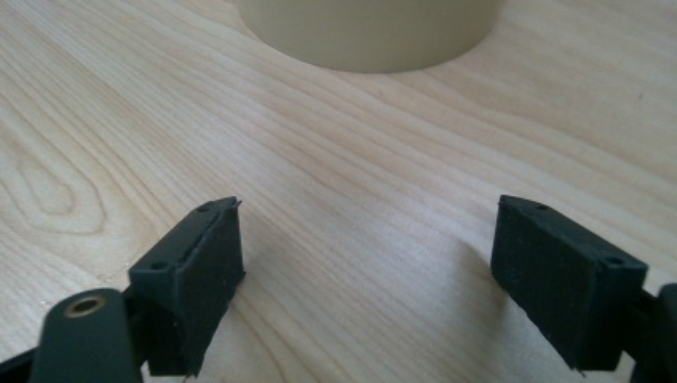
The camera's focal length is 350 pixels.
(1) How much farther from the viewer is the spot at pixel (580, 45) than the spot at pixel (610, 160)?
A) 32 mm
B) 18 mm
Solution: A
(2) How far into the scene is the spot at pixel (230, 51), counting from the camera?
A) 77 mm
B) 150 mm
C) 39 mm
Solution: B
(3) Find the depth of the spot at pixel (110, 82).
A) 70 mm
B) 139 mm
Solution: B
(4) what is distance of the spot at pixel (107, 102) to the camera
A) 87 mm
B) 57 mm
C) 134 mm
Solution: C
